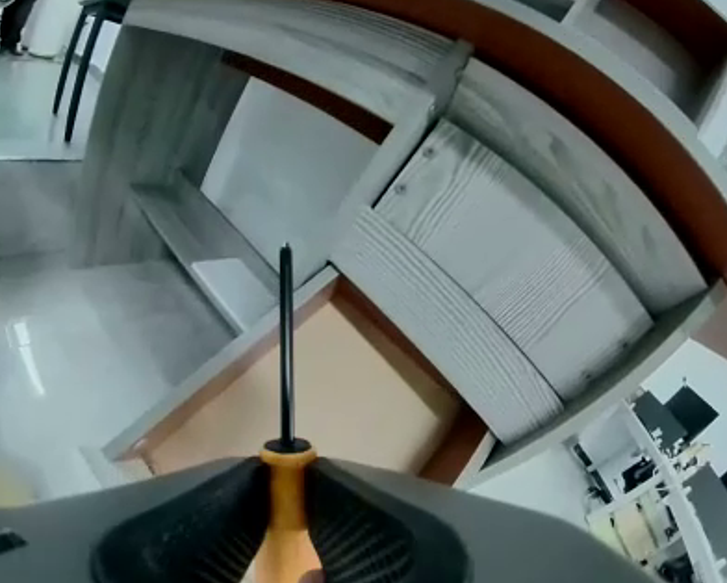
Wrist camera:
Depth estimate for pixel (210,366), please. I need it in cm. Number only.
16.8
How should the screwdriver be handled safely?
Grip it firmly by the handle and keep the tip from scratching the furniture.
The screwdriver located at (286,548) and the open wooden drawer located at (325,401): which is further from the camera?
open wooden drawer
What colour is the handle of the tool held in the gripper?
Yellow-orange
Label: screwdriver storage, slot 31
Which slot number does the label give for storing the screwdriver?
The label gives slot 31.
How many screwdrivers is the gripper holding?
The gripper is holding one screwdriver.
